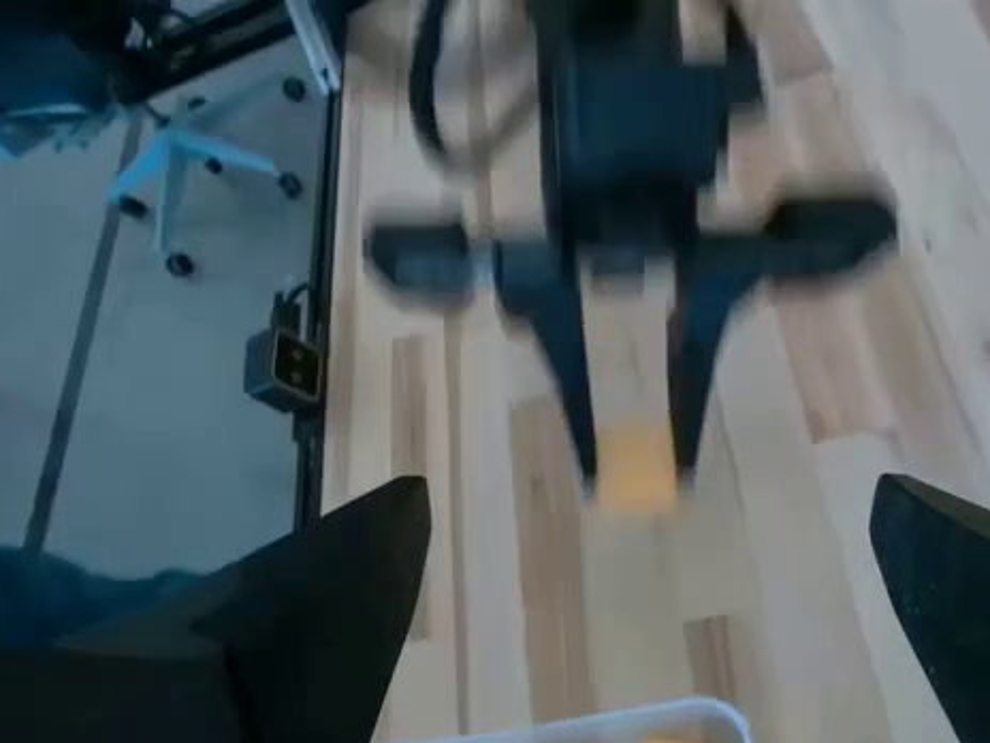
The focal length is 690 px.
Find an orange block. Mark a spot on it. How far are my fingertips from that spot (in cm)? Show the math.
Where the fingertips would meet: at (654, 507), depth ≈ 10.9 cm
Orange block: at (639, 489), depth ≈ 24.5 cm
Ahead = object depth - fingertip depth = 24.5 - 10.9 = 13.6 cm
Right of the fingertips ≈ 0.8 cm
Down from the fingertips ≈ 1.7 cm
Straight-line distance = √(ahead² + right² + down²) = √(13.6² + 0.8² + 1.7²) = 13.7 cm
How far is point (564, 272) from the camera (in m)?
0.24
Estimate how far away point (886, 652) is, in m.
0.33
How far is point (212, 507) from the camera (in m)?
1.60
